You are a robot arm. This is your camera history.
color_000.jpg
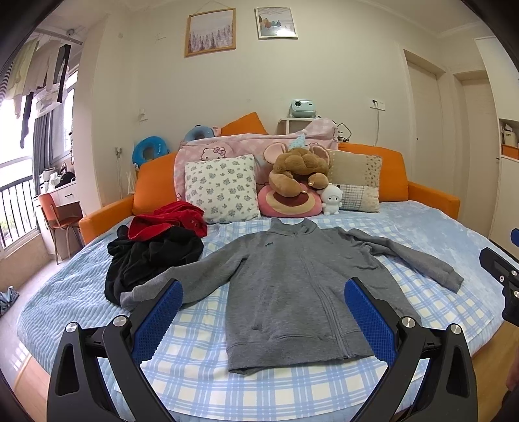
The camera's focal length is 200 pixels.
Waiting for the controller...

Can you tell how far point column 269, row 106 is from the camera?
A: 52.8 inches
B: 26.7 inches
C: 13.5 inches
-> A
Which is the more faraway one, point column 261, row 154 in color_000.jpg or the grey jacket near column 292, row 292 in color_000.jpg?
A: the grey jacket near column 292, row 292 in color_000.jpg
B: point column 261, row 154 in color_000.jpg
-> B
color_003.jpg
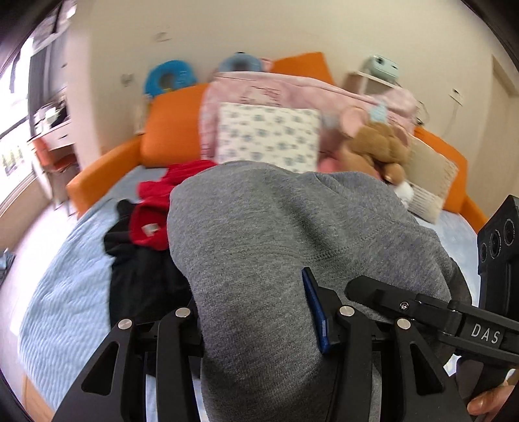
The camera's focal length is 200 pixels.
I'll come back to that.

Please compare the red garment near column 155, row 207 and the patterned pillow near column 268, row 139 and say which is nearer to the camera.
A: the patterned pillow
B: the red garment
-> B
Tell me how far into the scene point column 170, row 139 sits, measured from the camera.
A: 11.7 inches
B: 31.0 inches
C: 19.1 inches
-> B
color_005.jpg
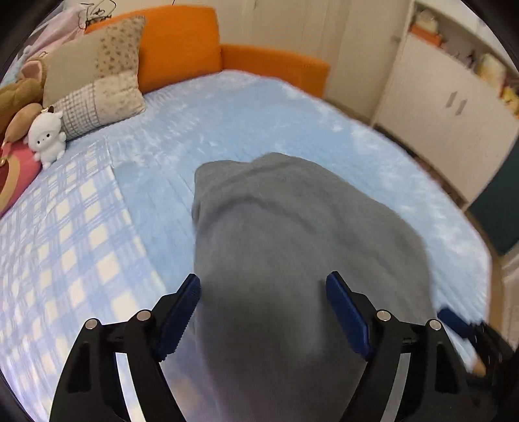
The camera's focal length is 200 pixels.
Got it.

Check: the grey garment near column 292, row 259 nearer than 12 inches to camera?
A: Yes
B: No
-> A
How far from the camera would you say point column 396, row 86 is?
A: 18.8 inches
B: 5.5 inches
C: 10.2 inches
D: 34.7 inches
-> D
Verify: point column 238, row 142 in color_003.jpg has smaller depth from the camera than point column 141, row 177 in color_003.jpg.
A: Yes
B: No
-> A
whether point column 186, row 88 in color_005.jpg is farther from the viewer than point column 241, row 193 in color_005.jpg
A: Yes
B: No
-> A
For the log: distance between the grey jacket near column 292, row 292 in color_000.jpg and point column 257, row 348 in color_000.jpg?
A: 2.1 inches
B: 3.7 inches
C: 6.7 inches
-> C
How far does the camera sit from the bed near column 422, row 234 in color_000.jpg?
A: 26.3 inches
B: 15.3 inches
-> A
